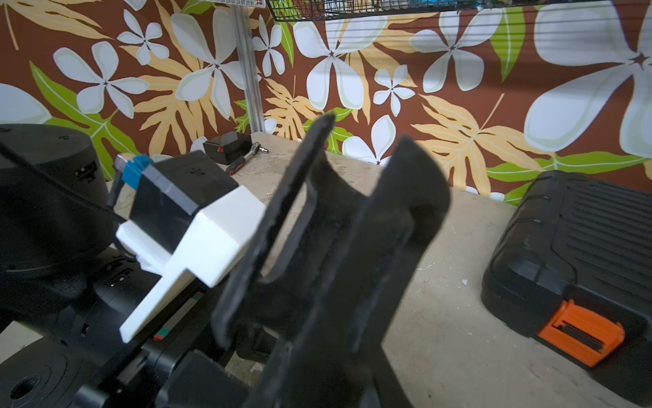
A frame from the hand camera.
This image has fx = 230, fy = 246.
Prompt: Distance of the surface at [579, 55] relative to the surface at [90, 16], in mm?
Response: It comes to 862 millimeters.

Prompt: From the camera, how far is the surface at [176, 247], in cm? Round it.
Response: Its depth is about 9 centimeters.

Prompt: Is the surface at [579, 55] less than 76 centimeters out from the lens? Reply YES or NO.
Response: YES

